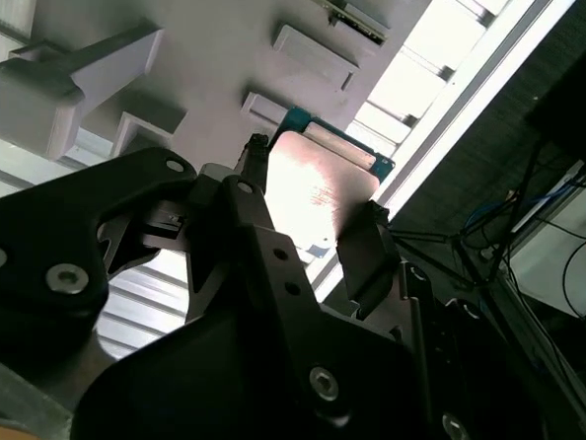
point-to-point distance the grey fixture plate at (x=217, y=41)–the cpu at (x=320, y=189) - 6.4 inches
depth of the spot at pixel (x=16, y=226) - 2.6 inches
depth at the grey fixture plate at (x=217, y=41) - 10.0 inches
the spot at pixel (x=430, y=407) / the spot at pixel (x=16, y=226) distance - 3.1 inches
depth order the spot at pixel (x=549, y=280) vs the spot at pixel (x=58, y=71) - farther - The spot at pixel (x=549, y=280)
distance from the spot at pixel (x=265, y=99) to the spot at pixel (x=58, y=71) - 5.6 inches
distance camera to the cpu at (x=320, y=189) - 5.8 inches
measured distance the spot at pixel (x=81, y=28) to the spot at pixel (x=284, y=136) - 8.0 inches
